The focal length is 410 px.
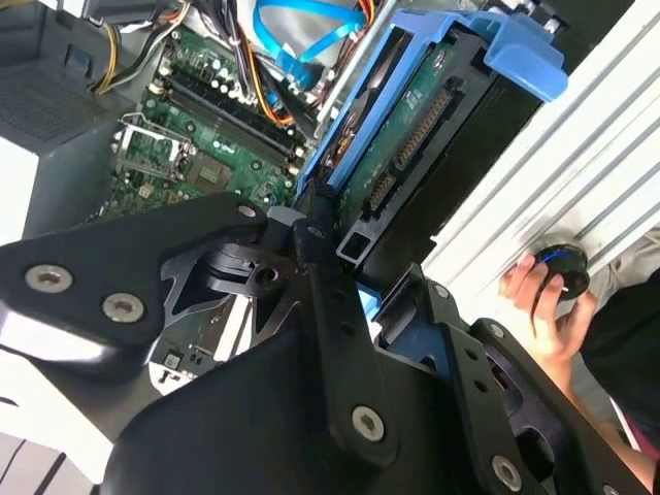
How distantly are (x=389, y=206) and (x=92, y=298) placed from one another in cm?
8.3

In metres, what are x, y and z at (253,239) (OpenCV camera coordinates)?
(-0.020, -0.002, 0.112)

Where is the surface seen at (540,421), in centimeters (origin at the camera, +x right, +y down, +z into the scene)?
(5.0, 4.1, 9.6)

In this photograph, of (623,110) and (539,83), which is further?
(623,110)

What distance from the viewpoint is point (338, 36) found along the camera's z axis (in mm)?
308

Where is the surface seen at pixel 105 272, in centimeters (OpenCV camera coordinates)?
(-3.9, 0.5, 7.2)

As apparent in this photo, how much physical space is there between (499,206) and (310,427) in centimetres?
44.3

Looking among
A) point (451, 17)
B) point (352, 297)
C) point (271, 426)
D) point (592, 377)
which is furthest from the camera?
point (592, 377)

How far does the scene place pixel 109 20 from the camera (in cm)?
25.5

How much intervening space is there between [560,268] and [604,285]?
378 mm

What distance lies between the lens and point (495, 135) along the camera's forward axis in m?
0.110

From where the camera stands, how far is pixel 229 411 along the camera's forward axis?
6.3cm

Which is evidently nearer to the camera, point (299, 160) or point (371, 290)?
point (371, 290)

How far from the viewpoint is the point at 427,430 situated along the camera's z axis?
0.246 feet

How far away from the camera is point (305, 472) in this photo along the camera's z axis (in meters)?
0.059

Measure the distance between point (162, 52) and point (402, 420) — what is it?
403 mm

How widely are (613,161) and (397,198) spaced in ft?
1.350

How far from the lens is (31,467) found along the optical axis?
1185 millimetres

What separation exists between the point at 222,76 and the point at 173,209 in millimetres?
324

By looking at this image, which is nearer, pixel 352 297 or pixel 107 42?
pixel 352 297

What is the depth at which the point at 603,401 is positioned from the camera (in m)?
0.875

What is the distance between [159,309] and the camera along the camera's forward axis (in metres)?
0.070

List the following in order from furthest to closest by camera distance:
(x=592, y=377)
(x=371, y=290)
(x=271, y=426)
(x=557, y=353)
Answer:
1. (x=592, y=377)
2. (x=557, y=353)
3. (x=371, y=290)
4. (x=271, y=426)
